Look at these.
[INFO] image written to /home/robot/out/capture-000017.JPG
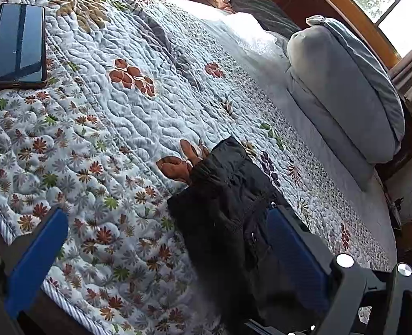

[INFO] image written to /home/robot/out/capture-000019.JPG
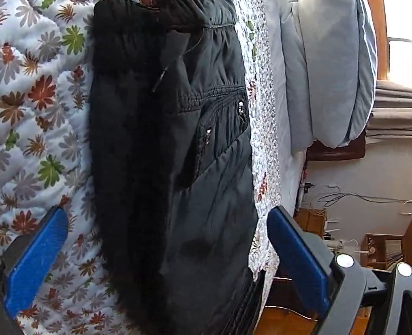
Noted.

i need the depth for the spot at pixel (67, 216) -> Roughly 11.1 centimeters from the viewpoint.
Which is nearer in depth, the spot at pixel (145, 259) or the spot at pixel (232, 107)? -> I'd say the spot at pixel (145, 259).
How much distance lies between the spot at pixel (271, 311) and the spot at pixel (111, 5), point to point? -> I get 218.5 centimeters.
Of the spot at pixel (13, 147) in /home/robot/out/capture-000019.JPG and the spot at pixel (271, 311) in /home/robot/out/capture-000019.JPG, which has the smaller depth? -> The spot at pixel (13, 147) in /home/robot/out/capture-000019.JPG is closer to the camera.
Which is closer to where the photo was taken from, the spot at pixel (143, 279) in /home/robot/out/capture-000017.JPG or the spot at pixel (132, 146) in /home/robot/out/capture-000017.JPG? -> The spot at pixel (143, 279) in /home/robot/out/capture-000017.JPG, by the look of it.
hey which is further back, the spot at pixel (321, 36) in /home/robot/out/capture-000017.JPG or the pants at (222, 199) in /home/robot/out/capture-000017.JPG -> Looks like the spot at pixel (321, 36) in /home/robot/out/capture-000017.JPG.
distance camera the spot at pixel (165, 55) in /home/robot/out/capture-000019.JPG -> 10.2 centimeters or so.
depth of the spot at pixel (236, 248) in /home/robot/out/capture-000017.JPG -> Depth: 22.8 centimeters.
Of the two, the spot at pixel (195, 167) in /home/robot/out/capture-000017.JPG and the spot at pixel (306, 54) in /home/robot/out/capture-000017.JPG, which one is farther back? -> The spot at pixel (306, 54) in /home/robot/out/capture-000017.JPG sits farther back.
